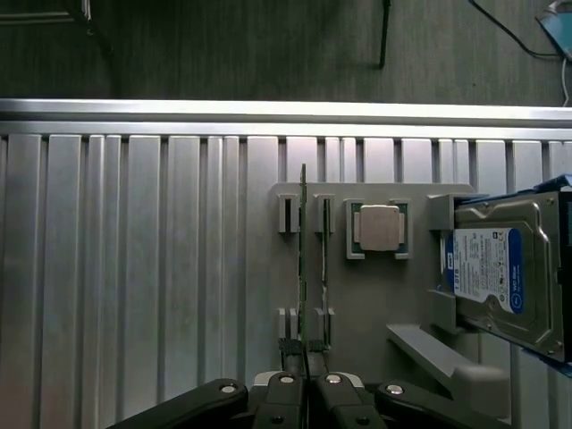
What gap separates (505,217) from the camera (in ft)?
0.822

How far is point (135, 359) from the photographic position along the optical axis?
34.4 cm

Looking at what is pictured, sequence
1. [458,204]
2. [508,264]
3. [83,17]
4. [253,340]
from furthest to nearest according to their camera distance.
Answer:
1. [83,17]
2. [253,340]
3. [458,204]
4. [508,264]

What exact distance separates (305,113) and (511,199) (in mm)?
204

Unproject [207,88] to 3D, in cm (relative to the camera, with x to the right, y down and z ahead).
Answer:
(-26.6, -44.8, 120.3)

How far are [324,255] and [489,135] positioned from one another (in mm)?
219

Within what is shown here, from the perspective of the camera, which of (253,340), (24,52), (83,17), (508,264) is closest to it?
(508,264)

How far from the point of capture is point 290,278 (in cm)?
34.6

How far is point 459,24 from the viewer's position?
127.8 cm

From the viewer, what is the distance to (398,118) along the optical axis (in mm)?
367

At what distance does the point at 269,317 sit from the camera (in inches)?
13.65

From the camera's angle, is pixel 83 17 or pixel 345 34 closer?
pixel 83 17

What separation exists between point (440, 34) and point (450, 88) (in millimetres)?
207

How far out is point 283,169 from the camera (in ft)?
1.181

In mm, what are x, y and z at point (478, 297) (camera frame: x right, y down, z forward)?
(156, 63, 281)

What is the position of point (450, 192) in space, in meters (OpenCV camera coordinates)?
(0.169, -0.027, 0.357)

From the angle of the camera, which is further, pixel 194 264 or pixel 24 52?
pixel 24 52

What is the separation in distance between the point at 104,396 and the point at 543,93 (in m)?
1.598

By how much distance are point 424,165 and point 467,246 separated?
0.103 m

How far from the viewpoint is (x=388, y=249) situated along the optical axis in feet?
1.102

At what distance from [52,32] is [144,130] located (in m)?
1.201

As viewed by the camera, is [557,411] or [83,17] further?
[83,17]

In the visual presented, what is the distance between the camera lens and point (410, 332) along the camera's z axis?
33.1cm
